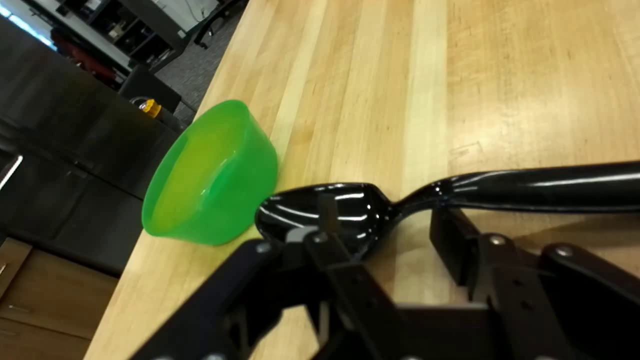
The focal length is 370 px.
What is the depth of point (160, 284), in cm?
31.6
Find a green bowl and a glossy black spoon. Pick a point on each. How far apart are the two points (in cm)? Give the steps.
Green bowl: at (250, 175), depth: about 25.6 cm
Glossy black spoon: at (540, 187), depth: about 13.2 cm
Gap across the image: about 12.8 cm
Depth gap = 25.6 - 13.2 = 12.4 cm
Straight-line distance = sqrt(gap across the image^2 + depth gap^2) = sqrt(12.8^2 + 12.4^2) = 17.8 cm
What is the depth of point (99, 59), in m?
4.716
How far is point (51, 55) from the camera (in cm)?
202.2
